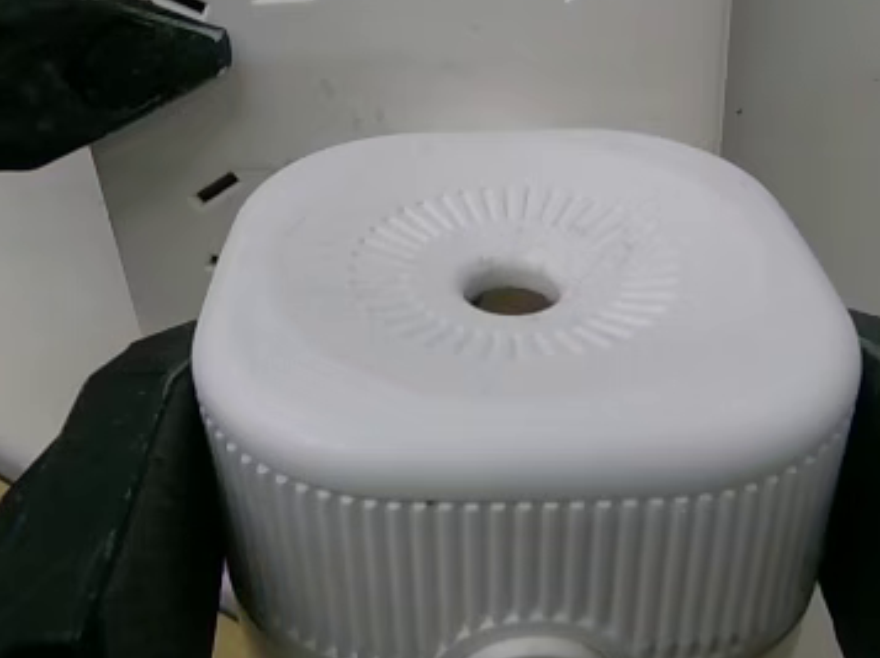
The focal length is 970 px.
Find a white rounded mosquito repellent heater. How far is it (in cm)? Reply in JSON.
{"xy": [526, 378], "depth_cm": 7.2}
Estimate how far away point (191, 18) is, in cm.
13.5
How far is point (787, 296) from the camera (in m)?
0.081
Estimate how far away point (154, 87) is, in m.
0.131
